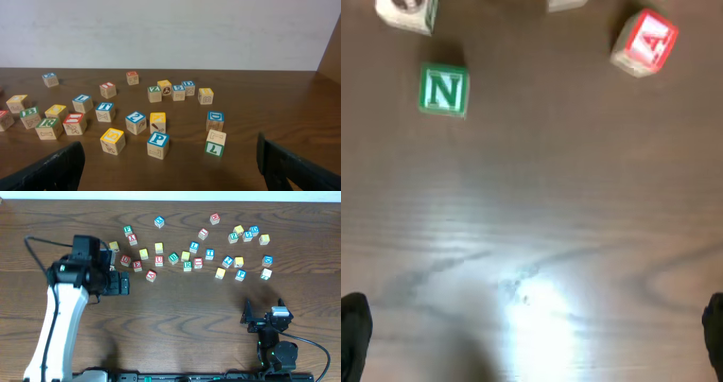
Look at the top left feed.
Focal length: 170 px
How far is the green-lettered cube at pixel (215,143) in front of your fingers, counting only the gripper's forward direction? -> Looks like 159 millimeters.
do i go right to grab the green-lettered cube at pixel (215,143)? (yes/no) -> Yes
